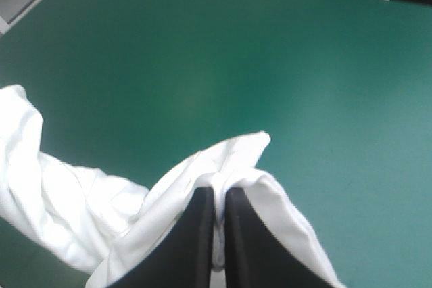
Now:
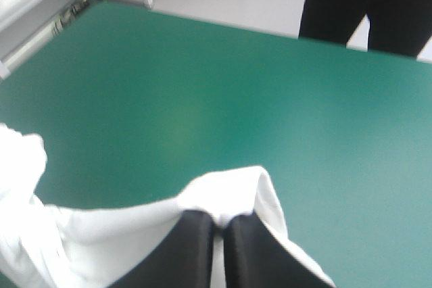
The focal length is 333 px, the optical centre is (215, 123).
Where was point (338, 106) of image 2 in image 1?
[354, 63]
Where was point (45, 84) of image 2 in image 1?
[43, 41]
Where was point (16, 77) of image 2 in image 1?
[13, 35]
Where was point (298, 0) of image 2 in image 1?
out of view
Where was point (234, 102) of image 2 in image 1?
[240, 59]
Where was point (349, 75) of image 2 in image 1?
[368, 29]
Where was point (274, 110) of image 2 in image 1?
[284, 68]
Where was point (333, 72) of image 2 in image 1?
[350, 26]
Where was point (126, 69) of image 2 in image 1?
[126, 26]
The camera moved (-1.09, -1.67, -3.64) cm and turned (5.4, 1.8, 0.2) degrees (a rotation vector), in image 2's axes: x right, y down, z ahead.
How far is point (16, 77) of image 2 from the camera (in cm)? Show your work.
In image 1: (13, 35)
Lens distortion: small
Without the rotation = (13, 35) rotated by (-5.4, -1.8, -0.2) degrees = (2, 67)
Shift in x = 2 − 16 = -14 px
Pixels from centre = 2 − 215 = -213 px
Depth = (focal length × move right − pixels from centre × move ahead) / shift = (333 × (-1.09) − (-213) × (-3.64)) / (-14) = (-362.97 − 775.32) / (-14) = -1138.29 / (-14) = 81.3 cm
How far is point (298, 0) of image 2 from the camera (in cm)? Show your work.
In image 1: out of view, so can't triangulate
Depth ≈ 211.7 cm
